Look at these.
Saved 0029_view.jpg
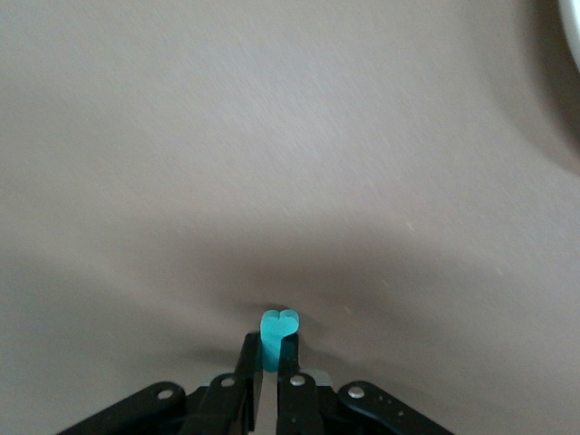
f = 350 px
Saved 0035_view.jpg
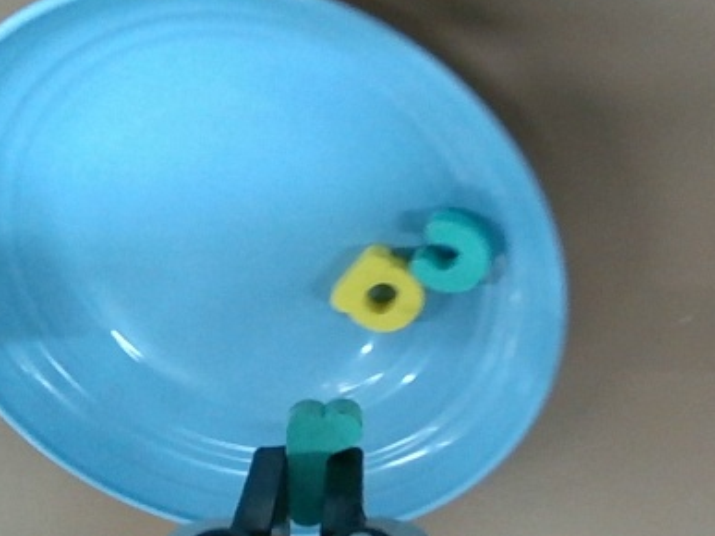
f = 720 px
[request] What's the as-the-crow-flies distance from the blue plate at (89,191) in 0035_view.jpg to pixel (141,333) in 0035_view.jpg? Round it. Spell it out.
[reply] two inches
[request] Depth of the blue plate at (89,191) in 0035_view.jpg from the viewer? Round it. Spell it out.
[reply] nine inches
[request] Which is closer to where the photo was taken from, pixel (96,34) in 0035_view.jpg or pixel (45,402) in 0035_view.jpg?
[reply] pixel (96,34) in 0035_view.jpg
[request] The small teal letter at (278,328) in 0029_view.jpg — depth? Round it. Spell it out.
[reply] six inches
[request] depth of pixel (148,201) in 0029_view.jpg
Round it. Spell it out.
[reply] six inches
